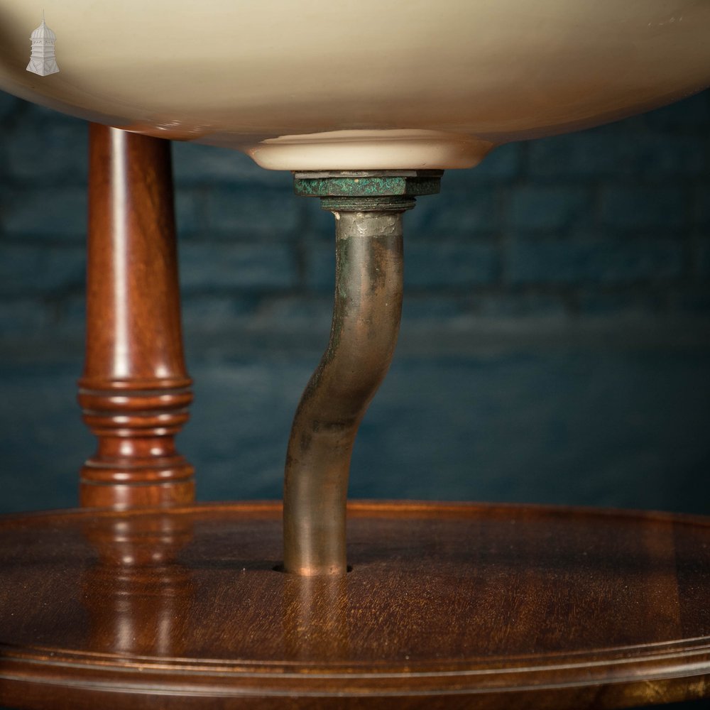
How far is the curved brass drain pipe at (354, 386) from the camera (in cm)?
114.1
